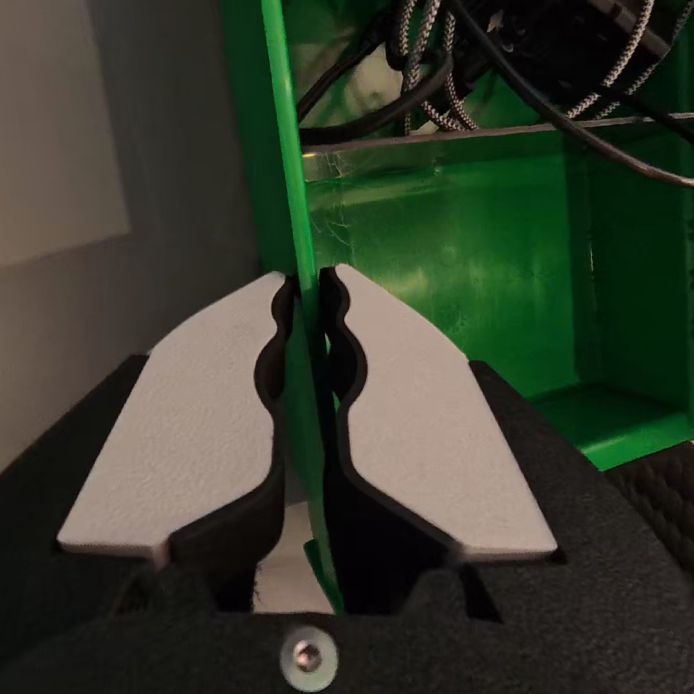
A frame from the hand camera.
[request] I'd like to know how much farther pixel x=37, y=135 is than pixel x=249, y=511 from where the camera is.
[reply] Close to 10 cm.
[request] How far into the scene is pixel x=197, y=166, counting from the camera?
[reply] Depth: 20 cm.
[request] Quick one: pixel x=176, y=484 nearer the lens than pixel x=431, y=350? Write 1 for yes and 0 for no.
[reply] 1
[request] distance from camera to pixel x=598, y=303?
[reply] 28 cm.
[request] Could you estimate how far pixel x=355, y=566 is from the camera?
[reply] Roughly 8 cm from the viewpoint.
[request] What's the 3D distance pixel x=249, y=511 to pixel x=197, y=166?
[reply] My estimate is 17 cm.
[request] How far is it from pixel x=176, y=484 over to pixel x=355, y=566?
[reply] Approximately 3 cm.
